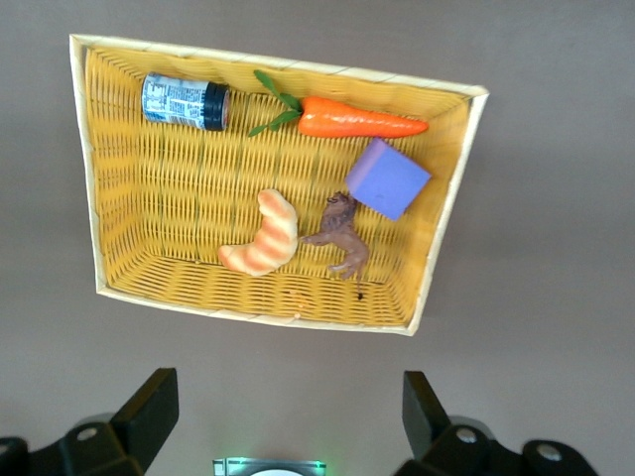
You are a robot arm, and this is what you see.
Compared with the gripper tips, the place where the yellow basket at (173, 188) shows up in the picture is higher.
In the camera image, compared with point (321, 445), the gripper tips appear higher.
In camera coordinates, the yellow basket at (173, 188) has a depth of 0.459 metres.
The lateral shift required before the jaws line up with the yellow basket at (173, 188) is 0.162 metres to the left.
